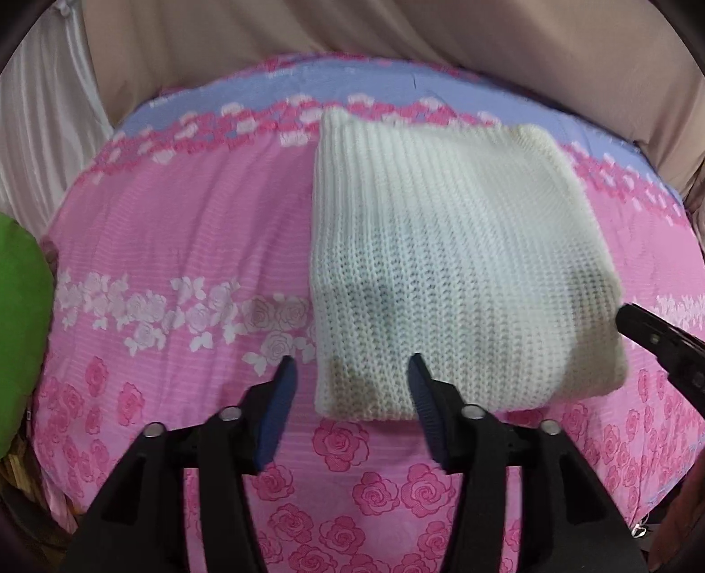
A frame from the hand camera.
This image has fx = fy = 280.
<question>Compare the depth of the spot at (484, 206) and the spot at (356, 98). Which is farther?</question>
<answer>The spot at (356, 98)</answer>
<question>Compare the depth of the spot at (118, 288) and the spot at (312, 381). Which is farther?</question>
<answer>The spot at (118, 288)</answer>
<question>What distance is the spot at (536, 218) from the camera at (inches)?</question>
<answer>5.9 inches</answer>
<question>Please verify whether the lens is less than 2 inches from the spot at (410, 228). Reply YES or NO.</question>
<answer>NO</answer>
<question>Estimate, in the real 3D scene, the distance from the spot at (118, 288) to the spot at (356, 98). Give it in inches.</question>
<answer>14.7 inches</answer>
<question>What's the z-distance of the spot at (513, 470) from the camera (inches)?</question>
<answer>5.4 inches</answer>
